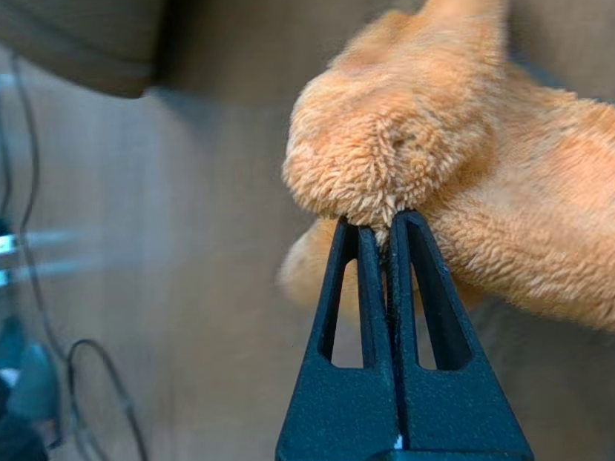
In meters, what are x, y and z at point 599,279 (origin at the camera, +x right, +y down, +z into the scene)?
(0.079, 0.013, 0.123)

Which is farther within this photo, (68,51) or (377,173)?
(68,51)

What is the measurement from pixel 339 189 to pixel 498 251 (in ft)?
0.155

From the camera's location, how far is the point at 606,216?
128 mm

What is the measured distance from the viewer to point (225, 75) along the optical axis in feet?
1.156

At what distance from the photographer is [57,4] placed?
28.6cm

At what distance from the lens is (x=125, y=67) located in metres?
0.362

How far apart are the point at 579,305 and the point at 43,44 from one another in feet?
1.095

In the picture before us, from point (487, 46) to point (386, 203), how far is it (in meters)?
0.067

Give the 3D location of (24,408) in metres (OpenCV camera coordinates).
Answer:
(-0.577, 0.364, 1.013)

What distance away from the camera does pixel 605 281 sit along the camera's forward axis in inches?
4.82

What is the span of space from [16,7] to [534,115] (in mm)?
287

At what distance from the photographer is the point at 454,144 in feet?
0.421

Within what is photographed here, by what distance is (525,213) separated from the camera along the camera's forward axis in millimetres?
130

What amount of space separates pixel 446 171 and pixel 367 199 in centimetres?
2.6

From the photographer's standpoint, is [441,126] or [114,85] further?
[114,85]

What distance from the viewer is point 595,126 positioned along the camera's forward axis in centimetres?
14.2

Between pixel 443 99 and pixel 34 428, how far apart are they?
1.153m

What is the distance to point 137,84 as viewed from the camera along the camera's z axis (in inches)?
15.23

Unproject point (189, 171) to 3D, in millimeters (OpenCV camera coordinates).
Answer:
(-100, -50, 420)
